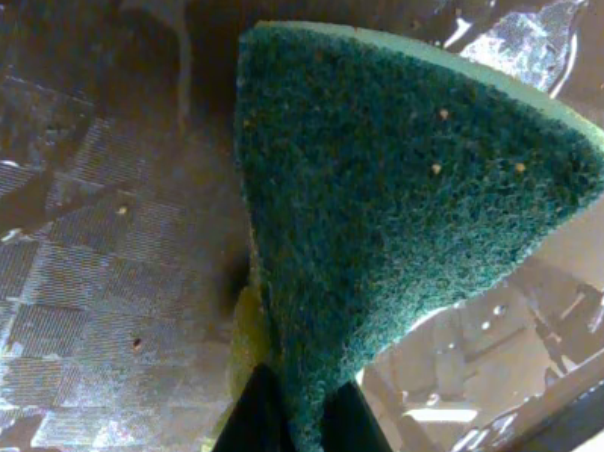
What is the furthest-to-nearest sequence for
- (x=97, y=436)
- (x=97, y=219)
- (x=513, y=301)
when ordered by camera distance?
(x=513, y=301)
(x=97, y=436)
(x=97, y=219)

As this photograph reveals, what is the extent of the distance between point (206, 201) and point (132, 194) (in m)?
0.014

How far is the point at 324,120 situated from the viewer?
72mm

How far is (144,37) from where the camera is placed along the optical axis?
74 mm

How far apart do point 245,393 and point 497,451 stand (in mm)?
198

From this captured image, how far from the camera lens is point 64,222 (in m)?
0.083

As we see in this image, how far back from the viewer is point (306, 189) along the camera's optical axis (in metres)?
0.074

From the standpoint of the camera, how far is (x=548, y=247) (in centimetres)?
15.7

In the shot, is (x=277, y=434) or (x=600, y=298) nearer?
(x=277, y=434)

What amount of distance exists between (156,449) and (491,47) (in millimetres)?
124

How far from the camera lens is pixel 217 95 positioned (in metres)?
0.083

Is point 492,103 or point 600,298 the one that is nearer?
point 492,103

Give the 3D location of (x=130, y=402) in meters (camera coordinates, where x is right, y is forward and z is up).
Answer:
(-0.039, 0.112, -0.040)

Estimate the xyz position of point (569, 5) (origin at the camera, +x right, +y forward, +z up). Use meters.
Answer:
(0.060, 0.108, 0.050)

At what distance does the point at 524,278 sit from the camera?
16.0 centimetres

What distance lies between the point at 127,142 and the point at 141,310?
1.43 inches

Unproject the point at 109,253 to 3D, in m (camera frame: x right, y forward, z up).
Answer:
(-0.035, 0.090, -0.005)

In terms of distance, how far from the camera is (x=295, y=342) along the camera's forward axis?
7.9 cm

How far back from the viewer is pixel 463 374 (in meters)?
0.176

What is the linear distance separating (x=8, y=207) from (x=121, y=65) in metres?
0.029

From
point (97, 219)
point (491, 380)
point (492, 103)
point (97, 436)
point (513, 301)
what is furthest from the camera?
point (491, 380)

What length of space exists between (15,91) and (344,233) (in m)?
0.052

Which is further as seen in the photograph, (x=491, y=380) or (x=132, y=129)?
(x=491, y=380)
